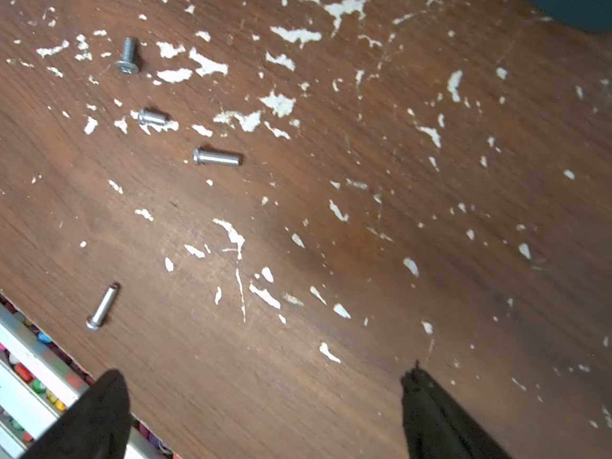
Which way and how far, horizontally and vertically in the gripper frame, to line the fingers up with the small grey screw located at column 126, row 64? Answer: The in-plane displacement from the gripper axis to the small grey screw located at column 126, row 64 amounts to 7 cm to the left and 6 cm up.
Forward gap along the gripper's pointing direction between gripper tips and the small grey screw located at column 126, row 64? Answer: The small grey screw located at column 126, row 64 is 12 cm ahead.
